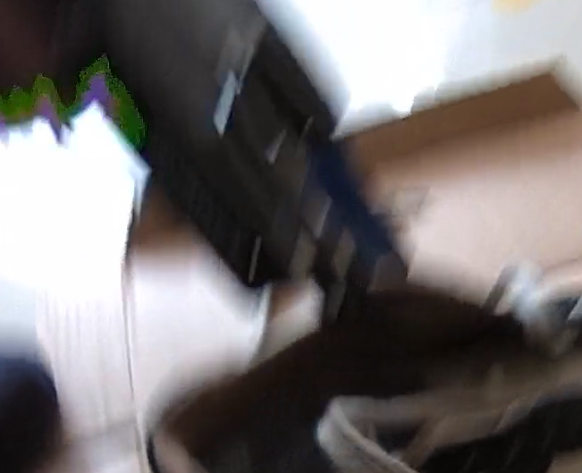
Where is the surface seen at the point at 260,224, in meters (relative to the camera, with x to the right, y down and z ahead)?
(-0.007, -0.003, 0.160)

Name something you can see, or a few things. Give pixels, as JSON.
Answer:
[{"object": "grey flat lace", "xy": [375, 465]}]

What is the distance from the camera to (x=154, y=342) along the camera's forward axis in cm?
35.1

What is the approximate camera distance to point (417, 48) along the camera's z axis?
519 millimetres

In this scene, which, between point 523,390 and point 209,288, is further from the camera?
point 209,288

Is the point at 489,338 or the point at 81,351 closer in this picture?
the point at 489,338

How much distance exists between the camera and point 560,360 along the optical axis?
21.7cm

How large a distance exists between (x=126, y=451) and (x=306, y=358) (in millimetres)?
137

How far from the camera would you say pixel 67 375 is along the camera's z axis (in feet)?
1.153

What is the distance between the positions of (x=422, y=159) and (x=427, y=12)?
224mm

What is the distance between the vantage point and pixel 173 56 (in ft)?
0.521

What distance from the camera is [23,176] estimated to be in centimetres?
52.6

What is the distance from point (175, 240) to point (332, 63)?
0.210 m

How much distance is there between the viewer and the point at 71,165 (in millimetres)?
515

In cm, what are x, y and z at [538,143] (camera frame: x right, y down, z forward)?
(15.1, -6.2, 39.5)

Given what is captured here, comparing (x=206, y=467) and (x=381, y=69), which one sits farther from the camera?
(x=381, y=69)

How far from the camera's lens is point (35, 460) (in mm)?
314
